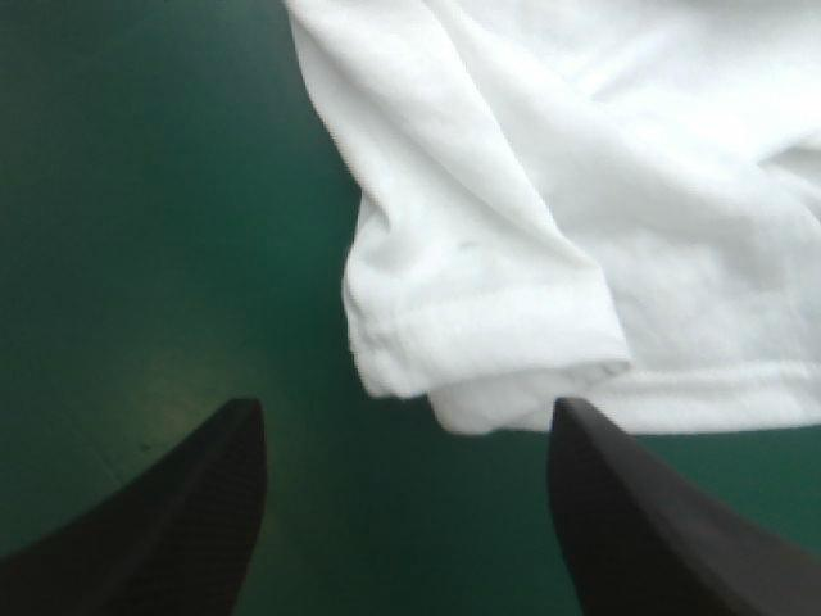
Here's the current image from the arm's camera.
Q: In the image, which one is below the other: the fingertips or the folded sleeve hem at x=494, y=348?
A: The fingertips.
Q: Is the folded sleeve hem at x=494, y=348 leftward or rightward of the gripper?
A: Right.
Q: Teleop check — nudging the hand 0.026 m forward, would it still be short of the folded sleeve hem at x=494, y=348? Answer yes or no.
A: Yes.
